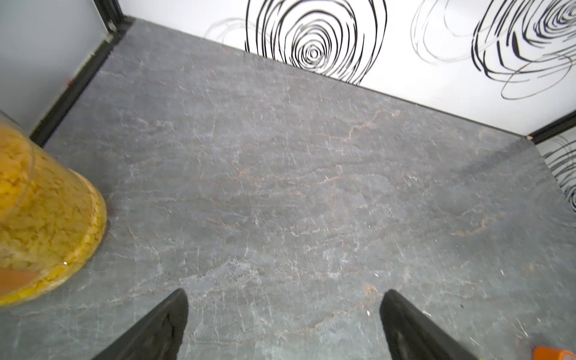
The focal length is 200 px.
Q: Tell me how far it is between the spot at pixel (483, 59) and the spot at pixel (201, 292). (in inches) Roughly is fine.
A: Just about 29 inches.
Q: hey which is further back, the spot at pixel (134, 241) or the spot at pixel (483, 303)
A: The spot at pixel (483, 303) is more distant.
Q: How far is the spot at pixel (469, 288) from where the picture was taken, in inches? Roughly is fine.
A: Estimated at 14 inches.
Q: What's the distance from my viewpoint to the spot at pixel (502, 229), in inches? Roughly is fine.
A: Maybe 17 inches.
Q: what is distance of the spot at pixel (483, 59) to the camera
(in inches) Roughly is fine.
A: Estimated at 19 inches.
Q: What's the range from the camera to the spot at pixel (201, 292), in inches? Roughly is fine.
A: 10 inches or so.
